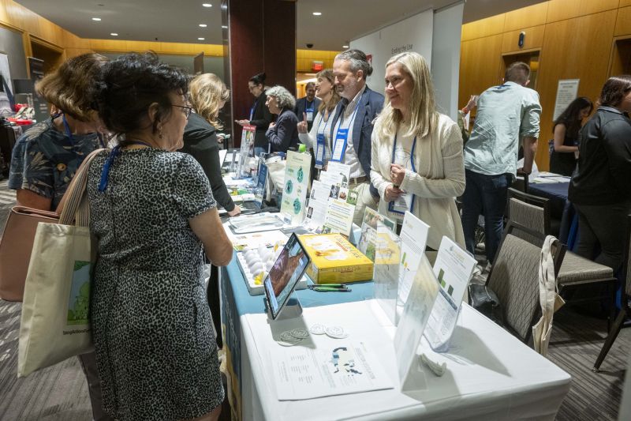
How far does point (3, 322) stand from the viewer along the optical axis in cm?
270

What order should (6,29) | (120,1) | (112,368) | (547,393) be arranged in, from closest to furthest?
(547,393) → (112,368) → (120,1) → (6,29)

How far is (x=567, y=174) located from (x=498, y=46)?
433 cm

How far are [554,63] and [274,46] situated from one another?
436 cm

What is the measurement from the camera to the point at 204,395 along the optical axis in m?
1.06

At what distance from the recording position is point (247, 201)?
2.54 m

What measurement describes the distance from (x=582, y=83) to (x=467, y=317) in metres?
6.30

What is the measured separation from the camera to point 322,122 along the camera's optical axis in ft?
8.77

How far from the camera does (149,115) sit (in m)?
0.96

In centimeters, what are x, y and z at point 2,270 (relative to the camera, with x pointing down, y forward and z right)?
(18, 122, -93)

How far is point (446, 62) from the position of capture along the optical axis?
3.70 meters

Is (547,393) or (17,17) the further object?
(17,17)

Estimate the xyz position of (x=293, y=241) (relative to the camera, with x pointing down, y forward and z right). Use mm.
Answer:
(88, 1173, -62)

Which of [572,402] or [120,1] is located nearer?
[572,402]

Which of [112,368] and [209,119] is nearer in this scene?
[112,368]

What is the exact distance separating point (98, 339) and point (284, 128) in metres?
2.76

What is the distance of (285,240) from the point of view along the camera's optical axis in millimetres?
1662

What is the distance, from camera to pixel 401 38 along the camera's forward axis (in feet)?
14.2

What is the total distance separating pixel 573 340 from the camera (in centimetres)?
243

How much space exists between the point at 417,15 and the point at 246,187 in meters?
2.50

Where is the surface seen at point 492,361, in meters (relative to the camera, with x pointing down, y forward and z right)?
(0.35, 0.96, 0.42)

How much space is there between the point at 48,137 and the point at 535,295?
1.73 m

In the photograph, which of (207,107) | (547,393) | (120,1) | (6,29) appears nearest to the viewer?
(547,393)
